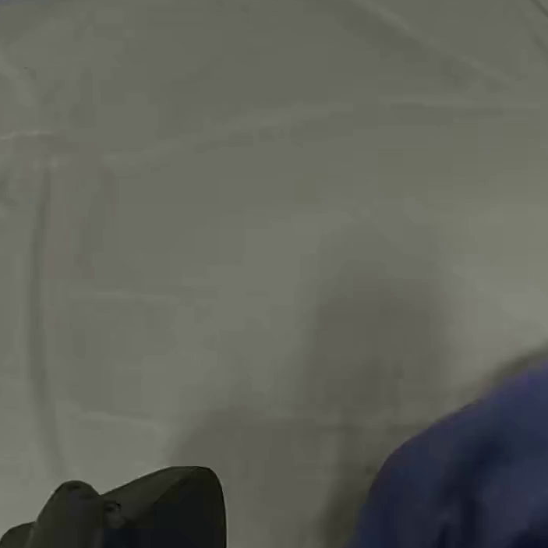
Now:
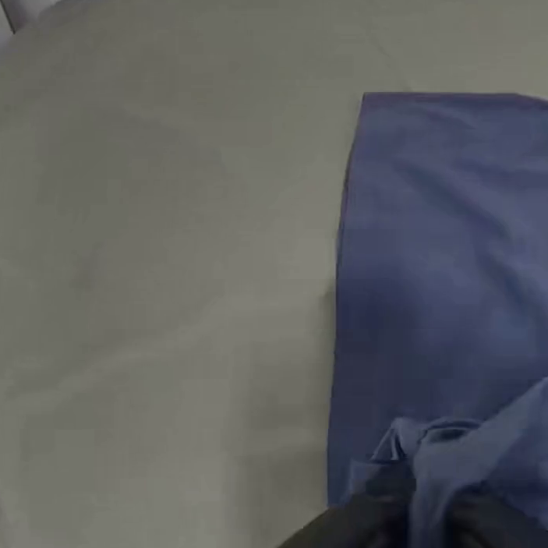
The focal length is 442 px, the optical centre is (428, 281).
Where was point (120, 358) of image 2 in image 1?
[225, 127]
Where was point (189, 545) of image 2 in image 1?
[276, 296]
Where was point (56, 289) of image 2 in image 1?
[155, 80]
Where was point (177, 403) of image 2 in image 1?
[288, 162]
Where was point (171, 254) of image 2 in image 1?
[293, 57]
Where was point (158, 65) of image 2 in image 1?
out of view
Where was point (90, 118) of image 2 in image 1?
out of view
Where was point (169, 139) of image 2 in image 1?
out of view
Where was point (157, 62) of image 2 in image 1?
out of view
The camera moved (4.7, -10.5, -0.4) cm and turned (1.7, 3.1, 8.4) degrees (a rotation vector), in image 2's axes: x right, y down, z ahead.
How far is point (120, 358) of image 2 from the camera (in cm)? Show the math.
In image 1: (225, 127)
Lens distortion: too large to triangulate
Estimated depth ~ 21.6 cm
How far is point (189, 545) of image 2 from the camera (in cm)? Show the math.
In image 1: (276, 296)
Lens distortion: too large to triangulate
Estimated depth ~ 16.6 cm
